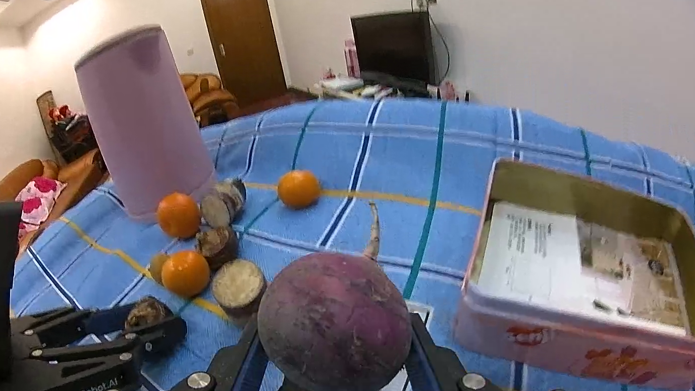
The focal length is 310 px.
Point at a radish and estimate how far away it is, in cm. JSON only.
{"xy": [334, 325], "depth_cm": 8.2}
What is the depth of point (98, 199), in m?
0.377
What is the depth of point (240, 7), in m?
3.250
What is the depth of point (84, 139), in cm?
251.6
